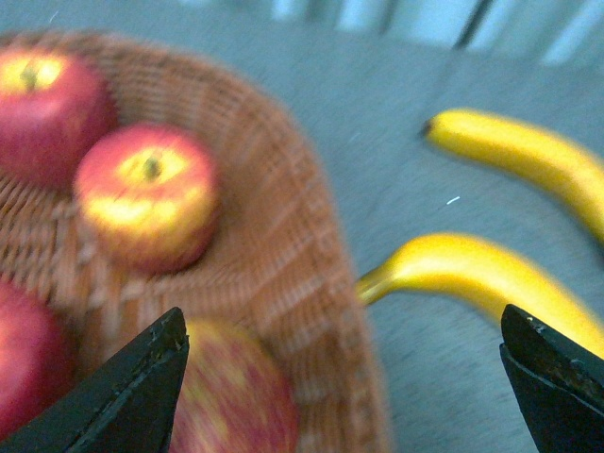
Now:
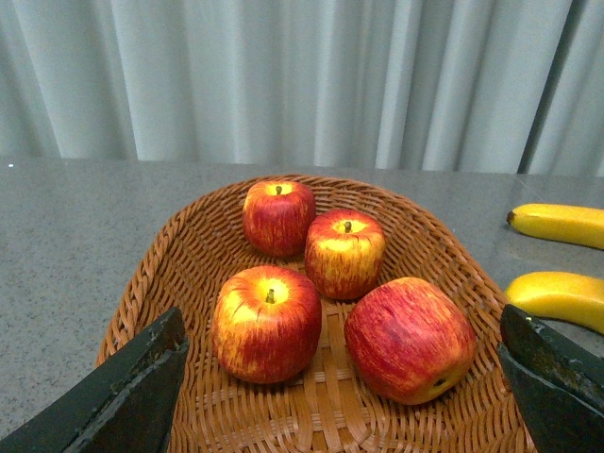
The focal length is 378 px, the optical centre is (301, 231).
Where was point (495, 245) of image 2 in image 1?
[399, 167]
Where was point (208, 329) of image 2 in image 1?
out of view
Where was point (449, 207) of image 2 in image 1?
[357, 96]
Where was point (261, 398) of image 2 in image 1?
out of view
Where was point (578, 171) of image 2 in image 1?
[523, 54]
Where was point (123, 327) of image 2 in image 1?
out of view
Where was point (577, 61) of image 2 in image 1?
out of view
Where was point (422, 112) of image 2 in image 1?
out of view
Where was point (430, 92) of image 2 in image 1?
out of view
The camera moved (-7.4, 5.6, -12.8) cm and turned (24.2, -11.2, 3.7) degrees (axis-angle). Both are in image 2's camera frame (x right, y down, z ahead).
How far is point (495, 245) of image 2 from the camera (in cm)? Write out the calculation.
In image 1: (399, 167)
Lens distortion: small
Corrected for the turn = (399, 167) rotated by (-24.2, 11.2, -3.7) degrees = (487, 322)
Disparity in y = 322 - 245 = 77 px
Pixels from centre = 322 - 231 = 91 px
Depth = (focal length * move down - pixels from centre * move ahead) / disparity = (378 * 5.6 - 91 * (-12.8)) / 77 = (2116.8 - (-1164.8)) / 77 = 3281.6 / 77 = 42.6 cm
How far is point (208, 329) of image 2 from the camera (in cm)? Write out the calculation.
In image 1: out of view, so can't triangulate
Depth: about 28.8 cm
